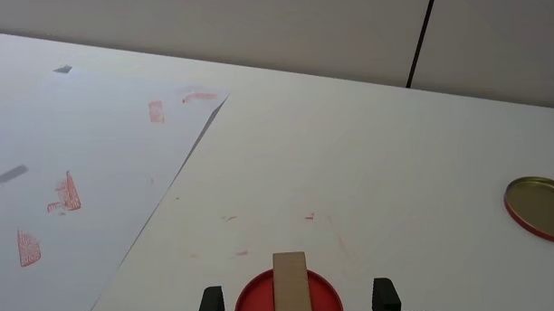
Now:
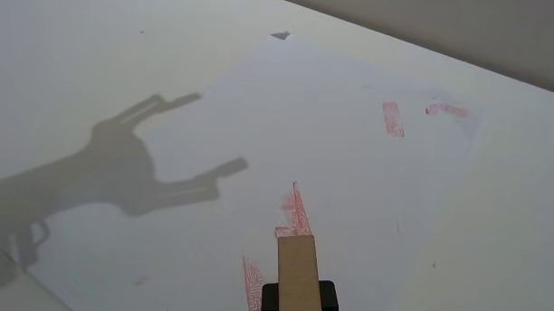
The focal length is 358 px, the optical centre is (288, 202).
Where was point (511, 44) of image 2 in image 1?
[241, 43]
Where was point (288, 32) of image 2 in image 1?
[69, 66]
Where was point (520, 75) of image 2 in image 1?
[258, 64]
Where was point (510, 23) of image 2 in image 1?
[232, 28]
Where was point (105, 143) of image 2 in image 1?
out of view
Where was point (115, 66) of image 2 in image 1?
out of view
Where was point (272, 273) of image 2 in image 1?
[44, 235]
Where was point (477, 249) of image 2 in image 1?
[211, 180]
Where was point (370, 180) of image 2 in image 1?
[132, 156]
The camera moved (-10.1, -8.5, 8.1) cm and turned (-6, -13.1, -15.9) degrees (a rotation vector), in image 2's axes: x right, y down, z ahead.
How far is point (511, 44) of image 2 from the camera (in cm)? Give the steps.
Match in image 1: (241, 43)
Lens distortion: small
Without the rotation = (241, 43) rotated by (6, 13.1, 15.9) degrees = (376, -2)
Shift in x = 376 - 511 = -135 px
Pixels from centre = 376 - 288 = 88 px
Depth = (focal length * move right - pixels from centre * move ahead) / shift = (358 * (-10.1) - 88 * 8.1) / (-135) = (-3615.8 - 712.8) / (-135) = -4328.6 / (-135) = 32.1 cm
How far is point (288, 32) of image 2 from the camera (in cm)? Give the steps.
Match in image 1: (69, 66)
Lens distortion: small
Without the rotation = (69, 66) rotated by (6, 13.1, 15.9) degrees = (207, -6)
Shift in x = 207 - 288 = -81 px
Pixels from centre = 207 - 288 = -81 px
Depth = (focal length * move right - pixels from centre * move ahead) / shift = (358 * (-10.1) - (-81) * 8.1) / (-81) = (-3615.8 - (-656.1)) / (-81) = -2959.7 / (-81) = 36.5 cm
